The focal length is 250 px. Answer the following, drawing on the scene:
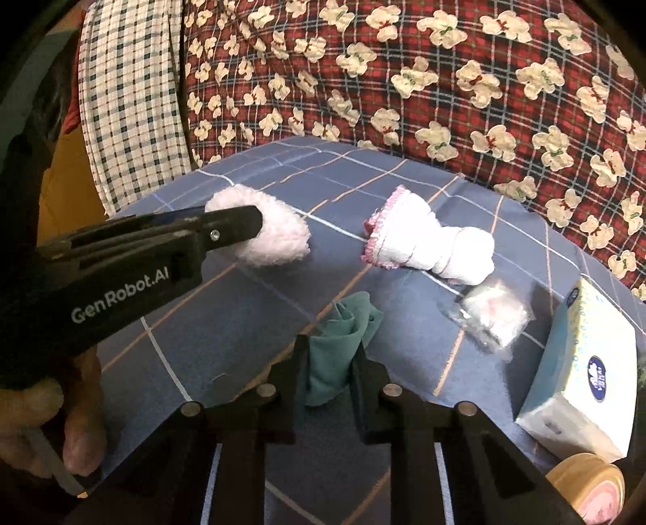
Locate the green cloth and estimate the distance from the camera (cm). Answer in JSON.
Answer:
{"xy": [343, 347], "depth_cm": 10.2}

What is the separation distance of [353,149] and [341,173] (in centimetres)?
12.0

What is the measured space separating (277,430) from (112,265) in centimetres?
6.6

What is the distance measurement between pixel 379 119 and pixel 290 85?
241 millimetres

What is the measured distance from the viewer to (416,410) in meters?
0.067

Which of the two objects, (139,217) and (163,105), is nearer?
(139,217)

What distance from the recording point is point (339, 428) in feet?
0.366

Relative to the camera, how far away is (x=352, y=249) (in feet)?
0.695

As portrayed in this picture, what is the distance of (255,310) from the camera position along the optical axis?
0.544ft

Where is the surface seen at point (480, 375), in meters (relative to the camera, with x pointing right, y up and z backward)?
(0.100, -0.063, -0.129)

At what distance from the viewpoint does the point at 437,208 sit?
27.1 centimetres

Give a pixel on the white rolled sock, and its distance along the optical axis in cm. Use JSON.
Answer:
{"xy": [428, 246], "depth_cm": 15.8}

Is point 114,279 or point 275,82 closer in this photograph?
point 114,279

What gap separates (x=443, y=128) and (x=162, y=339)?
44.6 centimetres

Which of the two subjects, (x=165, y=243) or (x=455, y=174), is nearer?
(x=165, y=243)

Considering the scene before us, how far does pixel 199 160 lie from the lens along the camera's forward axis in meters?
0.714

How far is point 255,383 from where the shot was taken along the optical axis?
0.129m

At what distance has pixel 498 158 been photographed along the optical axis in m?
0.285

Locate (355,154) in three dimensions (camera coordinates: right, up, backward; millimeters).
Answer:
(53, 220, -400)
